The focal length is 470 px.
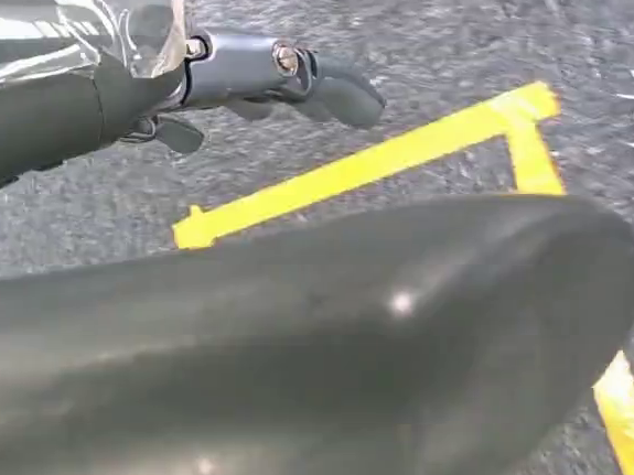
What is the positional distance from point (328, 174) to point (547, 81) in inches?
9.97

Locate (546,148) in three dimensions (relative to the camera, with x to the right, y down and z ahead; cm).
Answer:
(23.8, -9.4, 51.7)

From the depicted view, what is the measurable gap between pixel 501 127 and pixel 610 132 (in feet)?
0.33

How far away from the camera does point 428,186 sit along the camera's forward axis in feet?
1.82

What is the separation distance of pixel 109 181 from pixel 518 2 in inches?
22.76

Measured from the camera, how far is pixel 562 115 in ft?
1.68

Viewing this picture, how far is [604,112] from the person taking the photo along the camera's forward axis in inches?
19.71

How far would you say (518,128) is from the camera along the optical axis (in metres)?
0.52

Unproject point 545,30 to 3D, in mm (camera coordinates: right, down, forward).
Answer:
(234, -215, 508)

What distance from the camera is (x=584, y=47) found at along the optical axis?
500 millimetres

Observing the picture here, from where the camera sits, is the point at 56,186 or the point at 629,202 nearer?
the point at 629,202

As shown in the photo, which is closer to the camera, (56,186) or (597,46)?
(597,46)

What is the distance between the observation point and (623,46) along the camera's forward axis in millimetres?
491

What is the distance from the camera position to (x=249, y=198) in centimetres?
62.3

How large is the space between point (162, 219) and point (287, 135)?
223 mm

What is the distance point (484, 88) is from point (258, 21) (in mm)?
289

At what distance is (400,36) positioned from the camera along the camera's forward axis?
0.55 m

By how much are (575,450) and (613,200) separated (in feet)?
0.90

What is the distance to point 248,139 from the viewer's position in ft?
2.02

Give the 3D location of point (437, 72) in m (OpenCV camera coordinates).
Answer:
(0.133, -0.186, 0.541)
